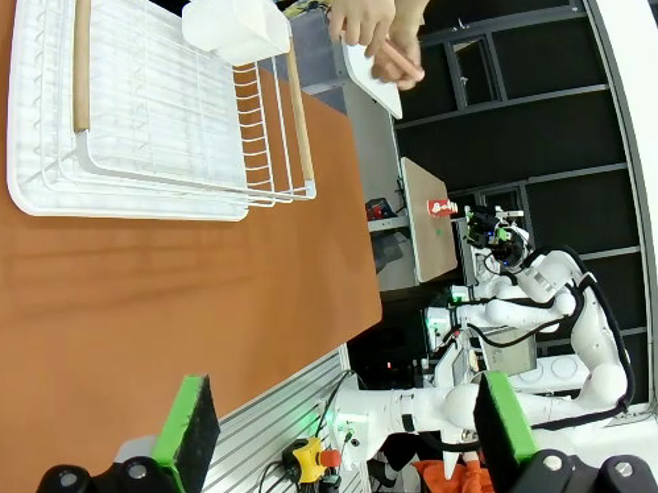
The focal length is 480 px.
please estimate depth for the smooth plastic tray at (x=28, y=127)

approx. 406 mm

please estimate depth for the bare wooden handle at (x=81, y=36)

approx. 326 mm

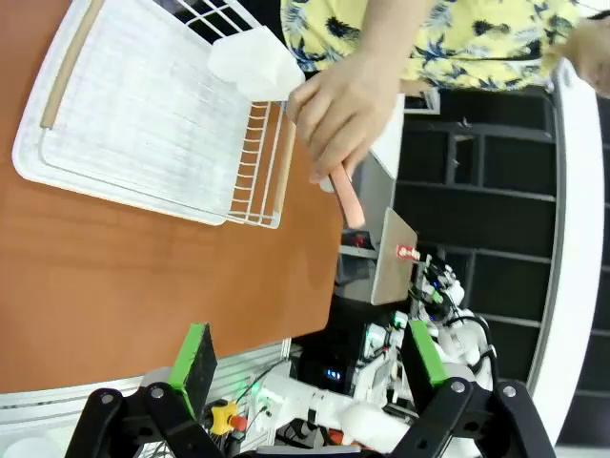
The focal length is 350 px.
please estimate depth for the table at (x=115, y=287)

approx. 457 mm

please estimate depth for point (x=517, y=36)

approx. 522 mm

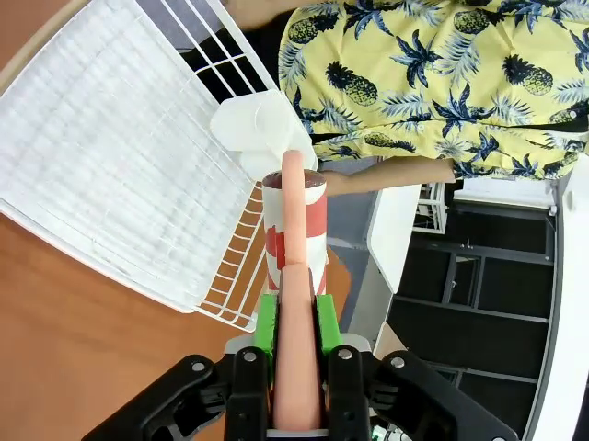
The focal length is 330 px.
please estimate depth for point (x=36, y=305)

approx. 297 mm

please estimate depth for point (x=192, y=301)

approx. 519 mm

